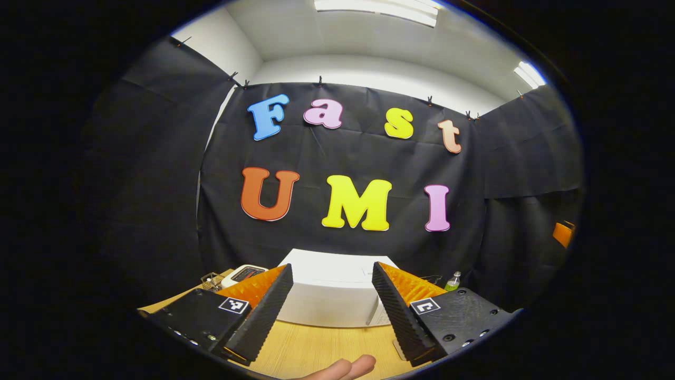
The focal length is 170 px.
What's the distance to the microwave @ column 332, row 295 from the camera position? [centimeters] About 34.1 centimeters.
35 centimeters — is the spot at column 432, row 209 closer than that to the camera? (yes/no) No.
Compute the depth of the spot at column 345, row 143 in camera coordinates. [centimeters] About 85.5 centimeters.
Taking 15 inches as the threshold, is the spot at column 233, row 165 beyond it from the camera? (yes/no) Yes.
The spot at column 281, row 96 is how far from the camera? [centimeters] About 83.5 centimeters.
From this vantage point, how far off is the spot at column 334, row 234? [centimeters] About 78.6 centimeters.
